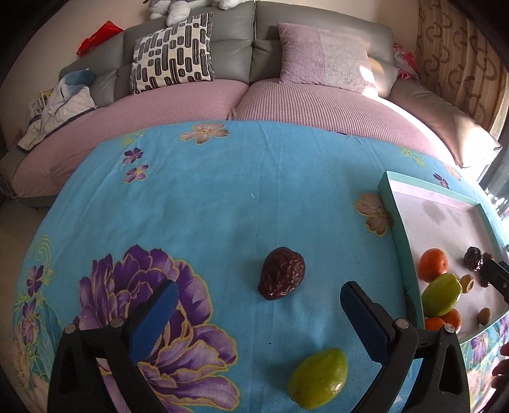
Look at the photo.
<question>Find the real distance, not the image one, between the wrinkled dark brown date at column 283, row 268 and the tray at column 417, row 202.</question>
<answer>24.9 centimeters</answer>
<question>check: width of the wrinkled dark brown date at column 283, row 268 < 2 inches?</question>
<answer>Yes</answer>
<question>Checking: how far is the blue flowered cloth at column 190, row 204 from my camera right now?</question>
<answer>21.6 centimeters</answer>
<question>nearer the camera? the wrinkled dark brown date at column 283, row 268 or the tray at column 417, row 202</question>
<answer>The wrinkled dark brown date</answer>
